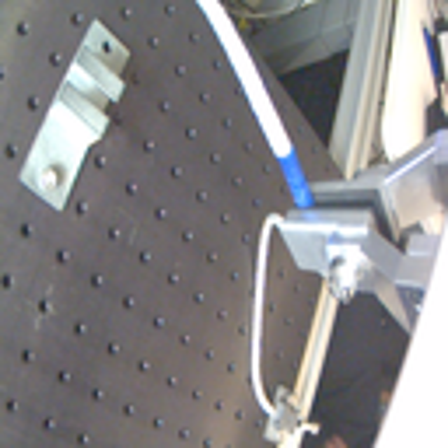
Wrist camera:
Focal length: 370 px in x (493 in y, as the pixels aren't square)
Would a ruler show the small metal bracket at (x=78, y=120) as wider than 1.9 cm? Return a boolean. true
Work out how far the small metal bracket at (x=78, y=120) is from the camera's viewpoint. About 0.184 m.
